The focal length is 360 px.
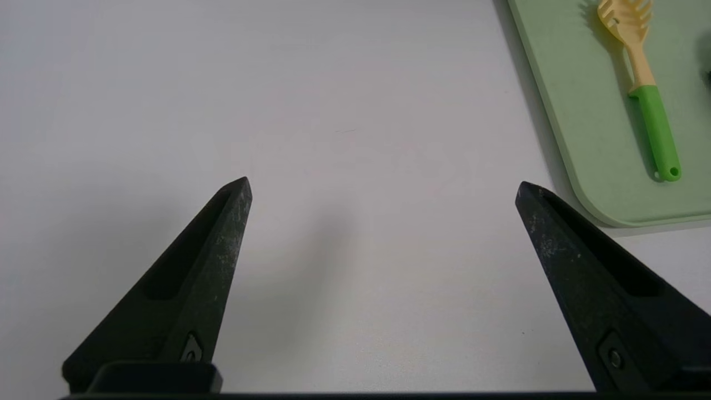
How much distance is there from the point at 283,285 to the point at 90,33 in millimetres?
242

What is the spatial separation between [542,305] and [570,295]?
14.8cm

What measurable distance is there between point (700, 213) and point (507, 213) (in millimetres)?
141

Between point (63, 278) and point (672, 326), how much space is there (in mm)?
272

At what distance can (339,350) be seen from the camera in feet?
0.675

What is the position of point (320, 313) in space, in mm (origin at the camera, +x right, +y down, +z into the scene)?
(-20, 66, 212)

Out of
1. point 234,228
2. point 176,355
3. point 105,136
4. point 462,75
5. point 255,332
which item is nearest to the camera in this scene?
point 176,355

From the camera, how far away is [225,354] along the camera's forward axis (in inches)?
7.90

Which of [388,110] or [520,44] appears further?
[520,44]

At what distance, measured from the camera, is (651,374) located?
67 mm

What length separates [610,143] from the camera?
0.264 metres

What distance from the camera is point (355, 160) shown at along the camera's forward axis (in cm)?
24.7

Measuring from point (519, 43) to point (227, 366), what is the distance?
320 millimetres

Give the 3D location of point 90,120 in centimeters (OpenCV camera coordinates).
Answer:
(-18.1, -5.6, 24.3)

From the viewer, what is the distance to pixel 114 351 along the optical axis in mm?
63

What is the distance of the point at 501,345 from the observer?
0.213 meters

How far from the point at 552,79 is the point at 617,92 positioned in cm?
5.4

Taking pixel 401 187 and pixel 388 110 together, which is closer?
pixel 401 187

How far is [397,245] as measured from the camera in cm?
22.9

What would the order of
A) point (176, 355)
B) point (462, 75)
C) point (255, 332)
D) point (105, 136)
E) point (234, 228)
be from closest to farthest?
1. point (176, 355)
2. point (234, 228)
3. point (255, 332)
4. point (105, 136)
5. point (462, 75)

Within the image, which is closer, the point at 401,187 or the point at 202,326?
the point at 202,326

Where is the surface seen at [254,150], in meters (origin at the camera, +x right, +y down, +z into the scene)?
(-0.069, -0.036, 0.244)

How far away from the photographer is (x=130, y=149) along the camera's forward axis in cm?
23.8
